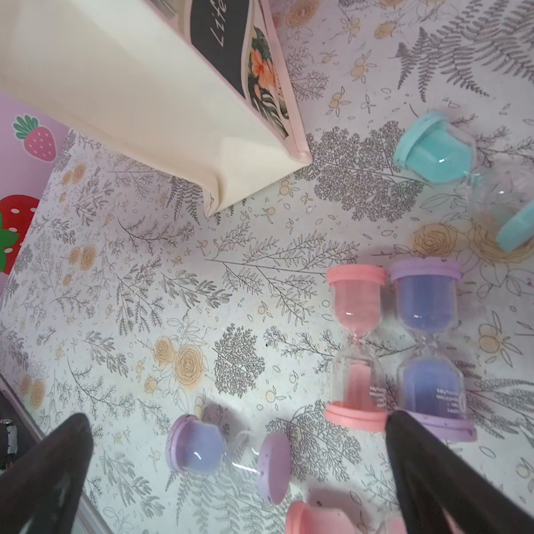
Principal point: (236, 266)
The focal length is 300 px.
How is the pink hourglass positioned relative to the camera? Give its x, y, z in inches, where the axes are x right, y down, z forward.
[3.0, 3.6, 7.7]
